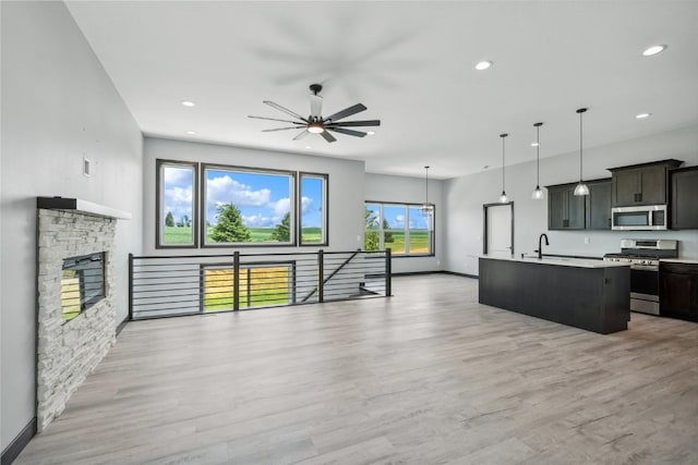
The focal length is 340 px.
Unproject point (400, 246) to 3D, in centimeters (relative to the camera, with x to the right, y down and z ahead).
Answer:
(165, 45, 1070)

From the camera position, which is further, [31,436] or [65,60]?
[65,60]

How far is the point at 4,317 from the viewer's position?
1.94 meters

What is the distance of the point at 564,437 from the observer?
221 cm

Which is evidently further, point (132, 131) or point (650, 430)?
point (132, 131)

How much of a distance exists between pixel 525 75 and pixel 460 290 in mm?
5173

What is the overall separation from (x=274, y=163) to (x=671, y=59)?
6.43 m

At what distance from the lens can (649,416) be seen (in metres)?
2.46

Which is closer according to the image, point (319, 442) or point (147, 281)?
point (319, 442)

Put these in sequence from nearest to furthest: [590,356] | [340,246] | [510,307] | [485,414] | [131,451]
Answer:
[131,451], [485,414], [590,356], [510,307], [340,246]

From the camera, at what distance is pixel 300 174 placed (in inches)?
307

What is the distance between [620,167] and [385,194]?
568 centimetres

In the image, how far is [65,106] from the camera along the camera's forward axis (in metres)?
2.77

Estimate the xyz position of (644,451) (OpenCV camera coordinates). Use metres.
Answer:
(1.82, 1.35, 2.07)

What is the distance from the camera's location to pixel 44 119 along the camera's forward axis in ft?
7.87

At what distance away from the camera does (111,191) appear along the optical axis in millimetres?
4180

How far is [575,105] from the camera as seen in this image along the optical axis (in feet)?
15.3

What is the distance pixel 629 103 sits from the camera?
15.1ft

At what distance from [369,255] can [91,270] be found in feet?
24.1

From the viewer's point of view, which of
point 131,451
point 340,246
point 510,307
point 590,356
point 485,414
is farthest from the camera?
point 340,246

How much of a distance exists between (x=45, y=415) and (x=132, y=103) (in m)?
4.03

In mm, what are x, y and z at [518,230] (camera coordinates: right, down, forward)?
(4381, -56, 8656)

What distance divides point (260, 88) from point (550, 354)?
462 cm
